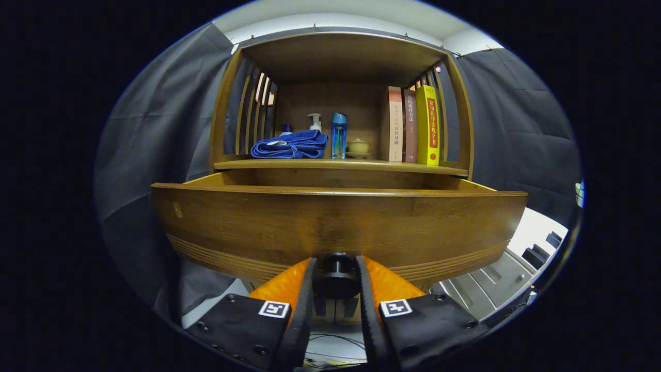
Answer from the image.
[INFO] depth at the folded blue towel near [290, 144]: 40.0 centimeters
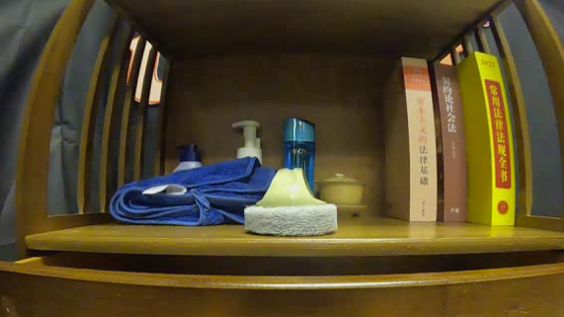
[INFO] depth at the pump bottle near [249, 141]: 61.6 centimeters
